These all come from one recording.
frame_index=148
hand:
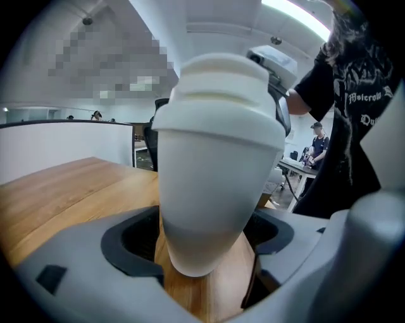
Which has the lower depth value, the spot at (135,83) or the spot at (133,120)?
The spot at (135,83)
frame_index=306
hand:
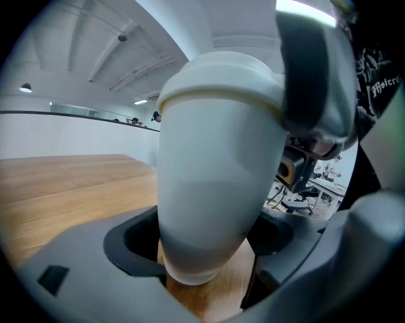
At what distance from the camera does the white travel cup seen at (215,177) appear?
About 0.05 m
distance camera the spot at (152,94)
About 4.21 m
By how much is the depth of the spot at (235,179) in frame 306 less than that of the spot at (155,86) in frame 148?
3.38 m
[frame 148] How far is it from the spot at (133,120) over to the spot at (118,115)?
About 0.96 m
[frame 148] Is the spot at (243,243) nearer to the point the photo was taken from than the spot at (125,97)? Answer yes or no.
Yes
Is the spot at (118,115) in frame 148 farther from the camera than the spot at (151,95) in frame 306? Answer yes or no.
No
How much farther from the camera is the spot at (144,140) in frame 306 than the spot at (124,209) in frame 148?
0.64 m
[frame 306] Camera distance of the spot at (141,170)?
About 0.40 m
